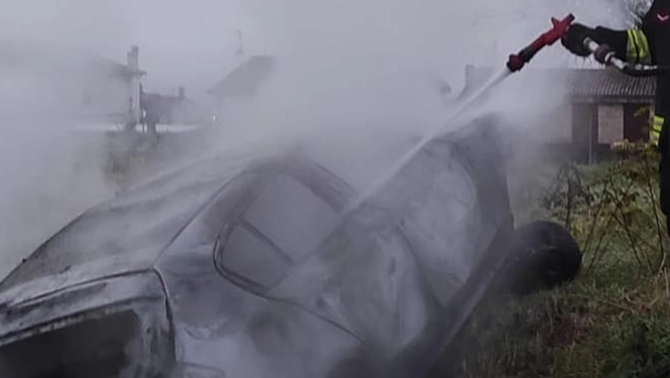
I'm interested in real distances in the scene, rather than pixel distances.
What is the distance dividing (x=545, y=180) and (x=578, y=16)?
158cm

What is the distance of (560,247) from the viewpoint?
254 inches

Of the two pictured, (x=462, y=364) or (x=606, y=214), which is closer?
(x=462, y=364)

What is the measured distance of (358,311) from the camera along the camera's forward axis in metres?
4.28

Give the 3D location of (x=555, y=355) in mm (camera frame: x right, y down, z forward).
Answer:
(1069, 805, 5083)

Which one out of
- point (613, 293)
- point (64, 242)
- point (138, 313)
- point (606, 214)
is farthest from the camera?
point (606, 214)

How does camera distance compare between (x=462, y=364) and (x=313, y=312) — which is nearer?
(x=313, y=312)

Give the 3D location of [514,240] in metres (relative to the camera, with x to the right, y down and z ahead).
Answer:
(1.04, 0.30, 6.15)

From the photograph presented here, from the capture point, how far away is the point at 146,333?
3.61 meters

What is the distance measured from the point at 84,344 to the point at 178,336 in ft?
1.31

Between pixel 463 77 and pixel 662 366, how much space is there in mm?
2812

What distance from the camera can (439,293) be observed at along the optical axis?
494 cm

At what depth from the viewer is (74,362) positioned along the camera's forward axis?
3.83 meters

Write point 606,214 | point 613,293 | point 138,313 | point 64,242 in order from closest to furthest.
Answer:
point 138,313
point 64,242
point 613,293
point 606,214

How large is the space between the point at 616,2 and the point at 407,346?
3139 millimetres

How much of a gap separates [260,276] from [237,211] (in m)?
0.35

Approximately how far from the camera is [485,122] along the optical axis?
5959mm

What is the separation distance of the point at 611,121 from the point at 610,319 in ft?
67.4

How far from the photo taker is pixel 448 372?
201 inches

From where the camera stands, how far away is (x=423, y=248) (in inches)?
193

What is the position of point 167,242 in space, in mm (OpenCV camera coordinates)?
(-609, 197, 3967)

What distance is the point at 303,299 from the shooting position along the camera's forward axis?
4065 mm

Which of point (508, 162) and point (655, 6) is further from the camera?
point (508, 162)
